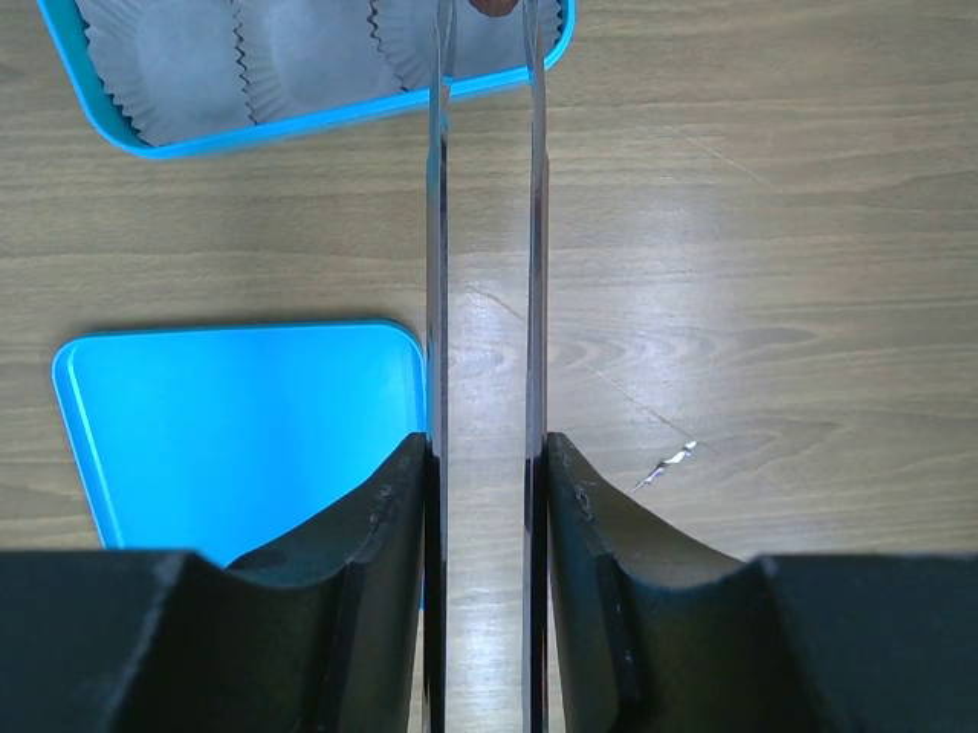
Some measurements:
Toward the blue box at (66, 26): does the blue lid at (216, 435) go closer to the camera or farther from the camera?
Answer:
closer
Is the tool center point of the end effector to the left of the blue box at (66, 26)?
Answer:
no
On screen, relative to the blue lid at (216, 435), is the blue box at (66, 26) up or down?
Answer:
up
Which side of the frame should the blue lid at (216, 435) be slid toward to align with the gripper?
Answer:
right
